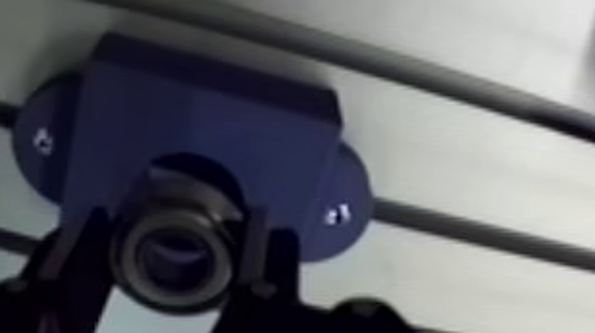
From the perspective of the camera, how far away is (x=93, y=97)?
202mm

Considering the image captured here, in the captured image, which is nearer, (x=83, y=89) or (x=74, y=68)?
(x=83, y=89)

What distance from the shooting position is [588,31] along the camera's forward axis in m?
0.222

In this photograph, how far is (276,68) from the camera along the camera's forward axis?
0.226 m

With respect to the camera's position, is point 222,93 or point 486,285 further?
point 486,285

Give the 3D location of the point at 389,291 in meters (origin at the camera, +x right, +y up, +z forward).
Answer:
(0.034, -0.046, 0.267)

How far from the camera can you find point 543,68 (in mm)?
227

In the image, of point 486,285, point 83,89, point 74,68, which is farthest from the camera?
point 486,285

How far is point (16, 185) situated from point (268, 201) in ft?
0.305

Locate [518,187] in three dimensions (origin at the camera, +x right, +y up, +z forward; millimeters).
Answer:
(76, -7, 248)

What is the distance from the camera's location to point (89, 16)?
216mm

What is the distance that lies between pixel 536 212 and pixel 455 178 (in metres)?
0.034

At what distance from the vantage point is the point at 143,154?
0.211 metres

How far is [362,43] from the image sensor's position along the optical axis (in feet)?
0.751

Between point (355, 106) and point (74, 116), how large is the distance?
0.290 ft

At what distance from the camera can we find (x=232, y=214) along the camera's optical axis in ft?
0.580

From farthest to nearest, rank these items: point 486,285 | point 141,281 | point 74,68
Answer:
point 486,285 > point 74,68 > point 141,281

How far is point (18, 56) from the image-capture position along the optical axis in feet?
0.726

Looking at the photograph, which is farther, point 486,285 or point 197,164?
point 486,285

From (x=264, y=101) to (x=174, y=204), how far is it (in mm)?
50

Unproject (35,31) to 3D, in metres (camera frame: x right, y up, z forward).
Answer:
(-0.082, 0.042, 0.218)

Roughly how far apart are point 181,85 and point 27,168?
6.6 cm
